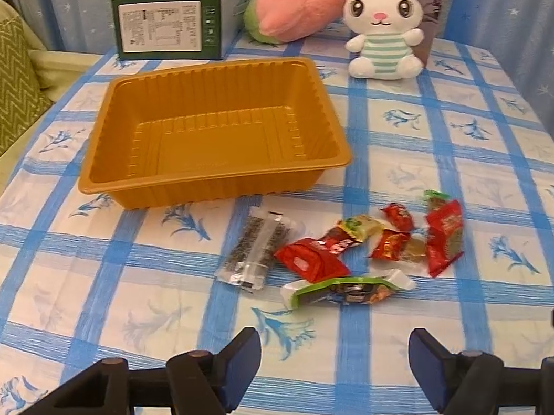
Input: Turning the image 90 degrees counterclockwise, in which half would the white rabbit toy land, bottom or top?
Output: top
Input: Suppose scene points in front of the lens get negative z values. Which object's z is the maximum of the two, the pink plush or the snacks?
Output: the snacks
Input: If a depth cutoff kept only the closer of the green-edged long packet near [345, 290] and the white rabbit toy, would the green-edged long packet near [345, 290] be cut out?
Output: no
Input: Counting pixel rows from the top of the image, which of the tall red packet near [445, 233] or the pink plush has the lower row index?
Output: the pink plush
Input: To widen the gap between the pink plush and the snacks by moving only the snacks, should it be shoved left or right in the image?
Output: right
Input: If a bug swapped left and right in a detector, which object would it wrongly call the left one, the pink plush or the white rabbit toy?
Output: the white rabbit toy
